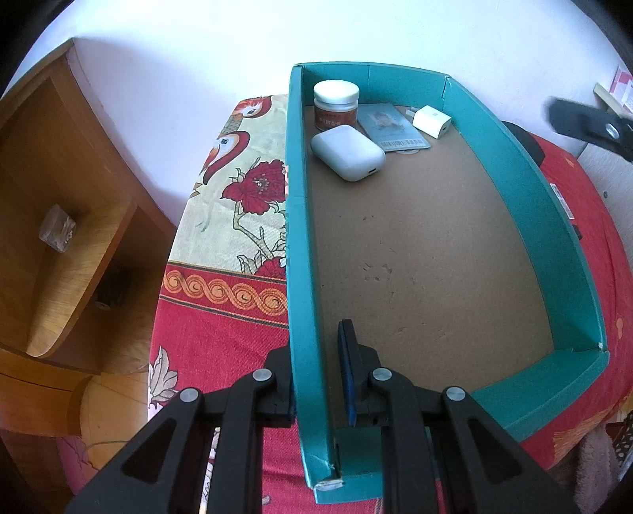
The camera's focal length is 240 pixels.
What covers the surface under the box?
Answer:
A red and cream patterned cloth
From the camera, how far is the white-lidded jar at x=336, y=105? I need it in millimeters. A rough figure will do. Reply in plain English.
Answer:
By my estimate, the white-lidded jar at x=336, y=105 is 191 mm from the camera.
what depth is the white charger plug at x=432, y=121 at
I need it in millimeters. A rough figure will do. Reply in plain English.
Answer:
The image puts the white charger plug at x=432, y=121 at a depth of 203 mm.
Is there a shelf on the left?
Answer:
Yes, there is a wooden shelf on the left.
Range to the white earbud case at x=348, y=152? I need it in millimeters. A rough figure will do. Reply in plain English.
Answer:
By my estimate, the white earbud case at x=348, y=152 is 179 mm from the camera.
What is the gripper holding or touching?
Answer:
Box
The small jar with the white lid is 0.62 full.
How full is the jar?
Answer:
The jar is 0.62 full.
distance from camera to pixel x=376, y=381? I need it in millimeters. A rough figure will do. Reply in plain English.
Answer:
In this image, the depth of pixel x=376, y=381 is roughly 77 mm.
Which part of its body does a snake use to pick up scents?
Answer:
Its forked tongue
